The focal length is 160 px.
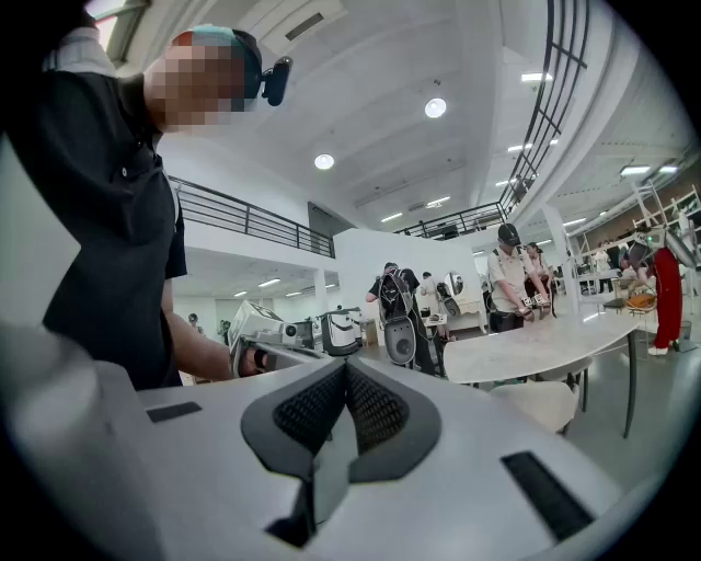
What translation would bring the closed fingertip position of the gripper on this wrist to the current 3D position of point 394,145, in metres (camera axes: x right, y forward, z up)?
(1.542, 4.540, 4.590)

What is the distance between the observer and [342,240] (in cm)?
561.3

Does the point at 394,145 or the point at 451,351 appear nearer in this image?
the point at 451,351

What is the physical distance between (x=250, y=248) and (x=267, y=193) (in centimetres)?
189.4

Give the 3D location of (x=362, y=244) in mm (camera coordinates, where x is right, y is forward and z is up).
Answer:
(393, 5255, 1078)

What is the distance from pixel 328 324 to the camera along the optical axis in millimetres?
3929

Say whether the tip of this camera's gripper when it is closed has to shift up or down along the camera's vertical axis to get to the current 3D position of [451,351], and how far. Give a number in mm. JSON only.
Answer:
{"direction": "down", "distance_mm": 417}

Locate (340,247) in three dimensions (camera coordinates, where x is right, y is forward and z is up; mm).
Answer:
(-334, 5632, 1077)

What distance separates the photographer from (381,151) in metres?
4.90

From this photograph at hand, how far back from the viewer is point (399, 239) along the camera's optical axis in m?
4.80

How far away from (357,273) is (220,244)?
375.6cm

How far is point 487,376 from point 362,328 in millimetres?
4101

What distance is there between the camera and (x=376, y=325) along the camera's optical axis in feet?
14.91

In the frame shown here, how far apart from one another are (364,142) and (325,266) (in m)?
4.28

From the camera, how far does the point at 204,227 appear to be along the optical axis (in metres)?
2.40

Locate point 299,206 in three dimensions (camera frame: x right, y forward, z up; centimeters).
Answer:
(-164.6, 506.3, 235.6)

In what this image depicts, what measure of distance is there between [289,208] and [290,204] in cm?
21.2

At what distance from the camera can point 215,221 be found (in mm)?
2714

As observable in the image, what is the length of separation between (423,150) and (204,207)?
269.81 inches

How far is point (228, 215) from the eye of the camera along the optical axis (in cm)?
294.6

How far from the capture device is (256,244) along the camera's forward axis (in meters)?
3.33
